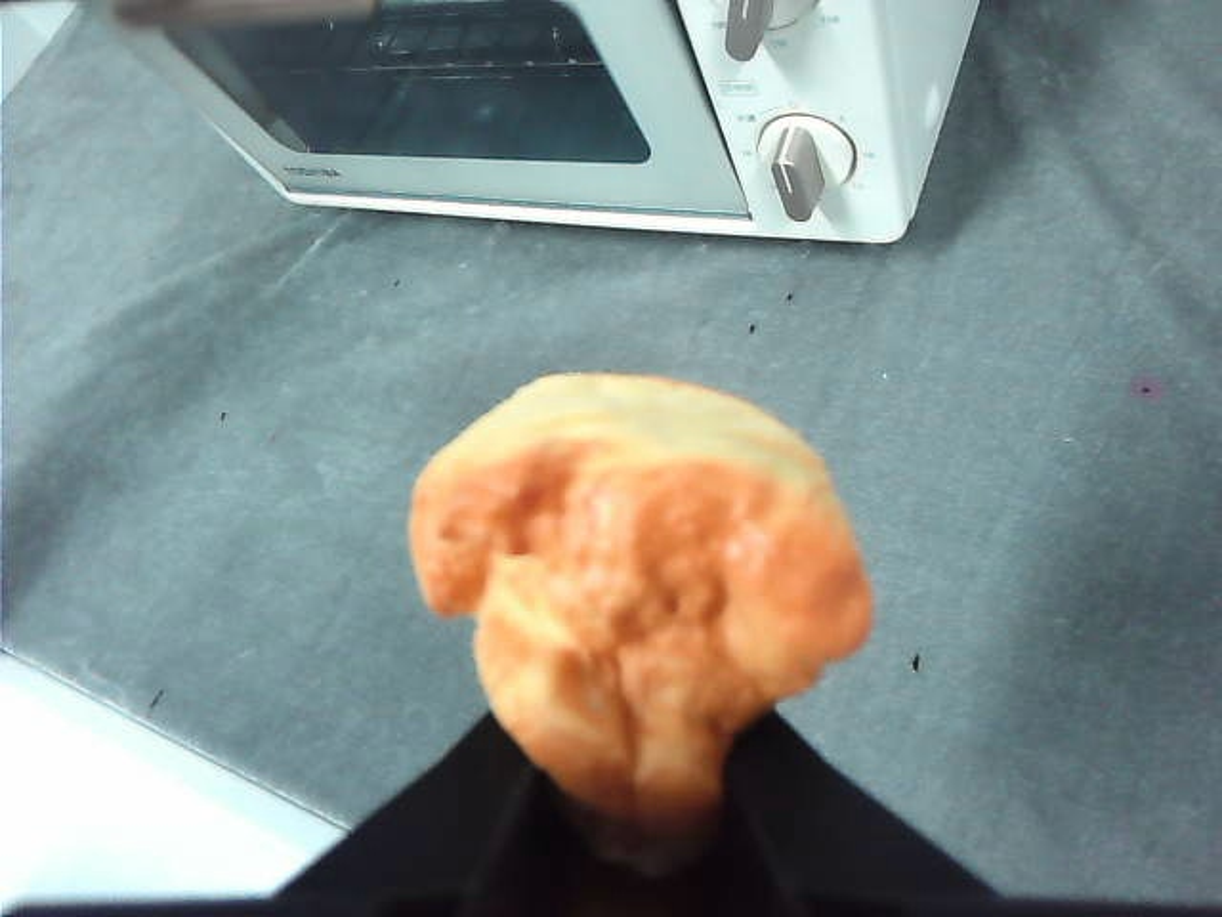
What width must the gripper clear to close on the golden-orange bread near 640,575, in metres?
approximately 0.045 m
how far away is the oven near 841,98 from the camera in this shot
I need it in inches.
approximately 11.6 in
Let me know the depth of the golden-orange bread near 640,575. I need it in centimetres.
approximately 8.1 cm
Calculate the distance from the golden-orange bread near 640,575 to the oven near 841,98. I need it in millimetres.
approximately 261 mm
